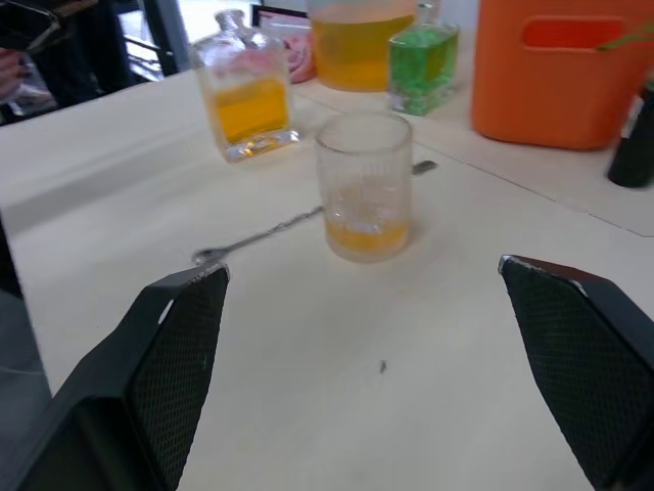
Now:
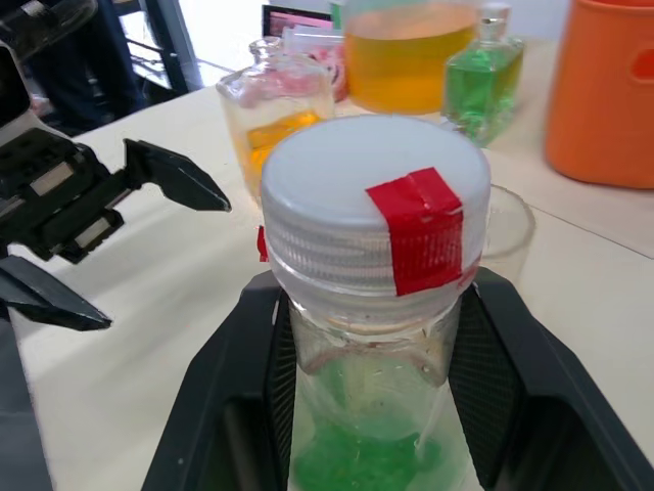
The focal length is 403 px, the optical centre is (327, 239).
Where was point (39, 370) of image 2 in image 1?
[27, 265]
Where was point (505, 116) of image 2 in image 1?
[444, 93]
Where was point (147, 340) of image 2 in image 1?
[121, 247]
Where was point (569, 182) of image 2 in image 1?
[487, 141]
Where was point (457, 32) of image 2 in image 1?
[404, 19]
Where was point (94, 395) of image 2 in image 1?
[75, 282]
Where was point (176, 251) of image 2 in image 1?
[151, 189]
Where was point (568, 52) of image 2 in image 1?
[477, 28]
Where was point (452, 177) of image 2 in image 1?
out of view
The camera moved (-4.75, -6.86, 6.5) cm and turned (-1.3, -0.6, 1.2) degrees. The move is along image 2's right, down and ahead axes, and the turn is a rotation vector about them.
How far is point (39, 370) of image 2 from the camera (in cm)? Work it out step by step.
In image 1: (27, 265)
Lens distortion: small
Corrected for the turn = (27, 265) rotated by (1.3, 0.6, -1.2) degrees = (34, 262)
Shift in y = 262 − 370 = -108 px
Pixels from centre = 262 − 239 = 23 px
Depth = (focal length × move down − pixels from centre × move ahead) / shift = (403 × (-6.86) − 23 × 6.5) / (-108) = (-2764.58 − 149.5) / (-108) = -2914.08 / (-108) = 27.0 cm
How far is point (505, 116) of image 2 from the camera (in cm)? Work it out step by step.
In image 1: (444, 93)
Lens distortion: small
Corrected for the turn = (444, 93) rotated by (1.3, 0.6, -1.2) degrees = (446, 80)
Shift in x = 446 − 505 = -59 px
Pixels from centre = 446 − 327 = 119 px
Depth = (focal length × move right − pixels from centre × move ahead) / shift = (403 × (-4.75) − 119 × 6.5) / (-59) = (-1914.25 − 773.5) / (-59) = -2687.75 / (-59) = 45.6 cm
